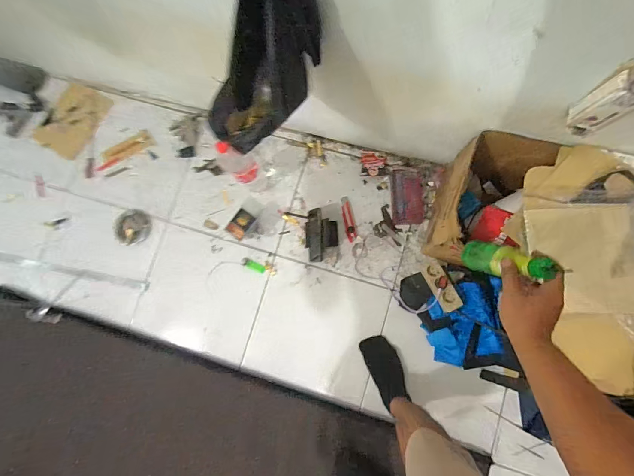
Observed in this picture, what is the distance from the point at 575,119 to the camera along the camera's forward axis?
0.617 metres

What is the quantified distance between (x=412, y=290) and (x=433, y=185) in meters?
0.346

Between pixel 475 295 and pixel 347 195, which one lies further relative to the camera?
pixel 347 195

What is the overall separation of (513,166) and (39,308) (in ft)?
5.198

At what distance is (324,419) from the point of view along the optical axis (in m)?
1.053

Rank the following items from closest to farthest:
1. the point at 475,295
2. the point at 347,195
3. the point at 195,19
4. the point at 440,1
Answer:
1. the point at 440,1
2. the point at 475,295
3. the point at 347,195
4. the point at 195,19

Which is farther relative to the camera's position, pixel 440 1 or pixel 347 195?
pixel 347 195

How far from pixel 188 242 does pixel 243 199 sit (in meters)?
0.237

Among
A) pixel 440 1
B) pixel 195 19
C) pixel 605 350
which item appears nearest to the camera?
pixel 440 1

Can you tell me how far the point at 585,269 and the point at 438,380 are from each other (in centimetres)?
51.4

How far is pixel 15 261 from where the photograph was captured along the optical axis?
47.73 inches

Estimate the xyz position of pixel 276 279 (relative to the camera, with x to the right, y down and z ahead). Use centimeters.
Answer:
(-13.4, 13.7, 107.1)

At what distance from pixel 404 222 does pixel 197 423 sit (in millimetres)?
917

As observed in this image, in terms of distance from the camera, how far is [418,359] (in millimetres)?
1003

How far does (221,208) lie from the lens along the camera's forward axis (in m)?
1.139

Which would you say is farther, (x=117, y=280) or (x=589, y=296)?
(x=117, y=280)

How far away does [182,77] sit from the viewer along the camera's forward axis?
48.87 inches

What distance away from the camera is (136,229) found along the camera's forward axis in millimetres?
1137

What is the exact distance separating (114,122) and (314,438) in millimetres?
1282

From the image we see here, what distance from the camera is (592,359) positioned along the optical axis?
0.730 metres

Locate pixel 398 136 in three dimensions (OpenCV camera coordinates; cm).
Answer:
(24.5, -30.5, 96.7)

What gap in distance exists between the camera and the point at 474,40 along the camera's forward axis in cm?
56.1

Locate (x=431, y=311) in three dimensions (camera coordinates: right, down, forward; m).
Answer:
(0.351, 0.224, 0.992)
